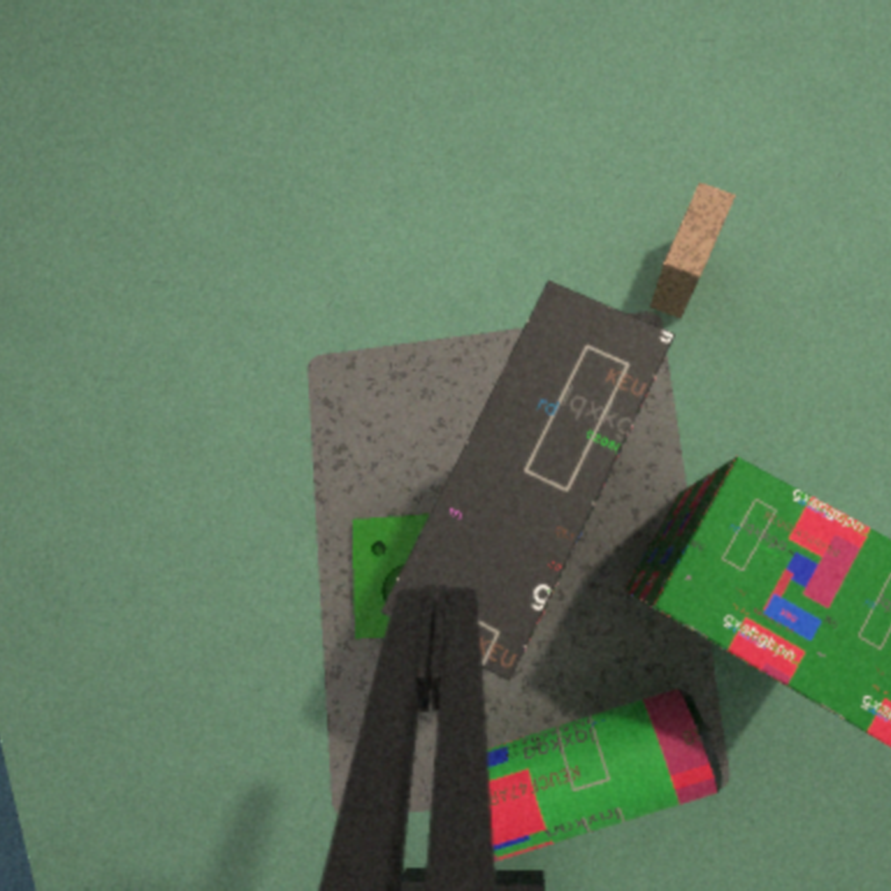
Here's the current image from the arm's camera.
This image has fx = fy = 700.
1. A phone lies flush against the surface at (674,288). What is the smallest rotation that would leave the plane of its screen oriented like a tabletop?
90 deg
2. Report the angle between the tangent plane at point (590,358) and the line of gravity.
90 deg
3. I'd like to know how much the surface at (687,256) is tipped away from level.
1 deg
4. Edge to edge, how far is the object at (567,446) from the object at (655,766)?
5.2 centimetres
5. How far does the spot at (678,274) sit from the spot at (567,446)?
19.0 centimetres
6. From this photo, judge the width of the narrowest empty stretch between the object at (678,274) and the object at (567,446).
8.0 centimetres
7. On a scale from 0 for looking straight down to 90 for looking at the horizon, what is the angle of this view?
14 deg
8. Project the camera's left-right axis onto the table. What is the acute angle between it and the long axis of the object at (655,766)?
17 deg
